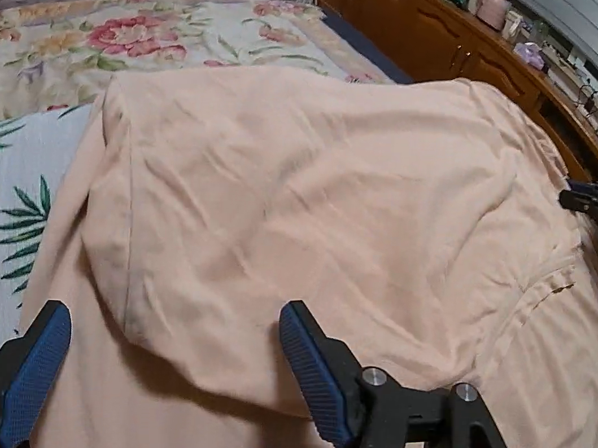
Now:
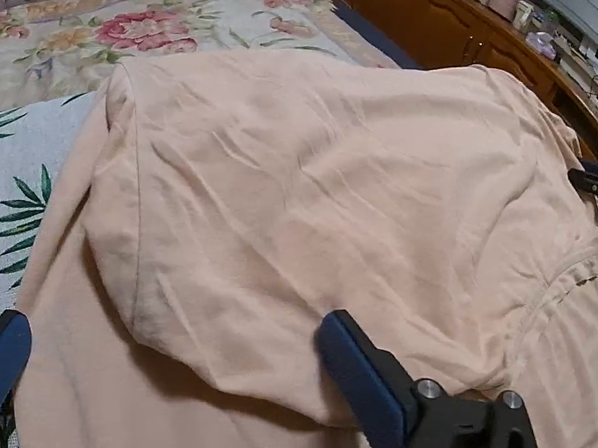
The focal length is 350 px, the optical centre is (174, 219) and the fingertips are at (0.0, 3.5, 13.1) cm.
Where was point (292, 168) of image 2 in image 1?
[274, 183]
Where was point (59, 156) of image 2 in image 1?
[57, 168]
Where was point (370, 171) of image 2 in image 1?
[349, 186]
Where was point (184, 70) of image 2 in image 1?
[176, 87]
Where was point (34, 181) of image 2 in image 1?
[33, 192]
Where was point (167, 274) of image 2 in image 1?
[152, 279]
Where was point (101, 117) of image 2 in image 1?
[99, 133]
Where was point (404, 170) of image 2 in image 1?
[382, 184]
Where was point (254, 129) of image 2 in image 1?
[240, 146]
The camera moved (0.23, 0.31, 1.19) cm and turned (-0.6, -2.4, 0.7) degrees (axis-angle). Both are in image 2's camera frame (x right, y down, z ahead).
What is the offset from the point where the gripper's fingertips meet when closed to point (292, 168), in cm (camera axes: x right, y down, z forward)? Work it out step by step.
In image 1: (274, 183)
Lens distortion: too large to triangulate
Depth by eye ~ 13.9 cm
Right of the camera ~ 4.9 cm
Down from the camera ~ -2.1 cm
Offset = (right, down, depth) - fingertips = (4.9, -2.1, 13.9) - (0.0, 3.5, 13.1) = (4.9, -5.6, 0.8) cm
Between the fingers? no
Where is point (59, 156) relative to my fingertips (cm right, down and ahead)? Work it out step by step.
In image 1: (57, 168)
Lens distortion: small
Corrected for the turn = (57, 168) rotated by (0.6, 2.4, -0.7) degrees = (72, 166)
Parallax in x = 72 - 59 = 13 px
Pixels from centre = 72 - 174 = -102 px
Depth = (focal length * move right - pixels from centre * move ahead) / parallax = (350 * 0.23 - (-102) * 1.19) / 13 = (80.5 - (-121.38)) / 13 = 201.88 / 13 = 15.5 cm
Right of the camera ~ -5.4 cm
Down from the camera ~ -2.9 cm
Offset = (right, down, depth) - fingertips = (-5.4, -2.9, 15.5) - (0.0, 3.5, 13.1) = (-5.4, -6.4, 2.4) cm
Between the fingers? no
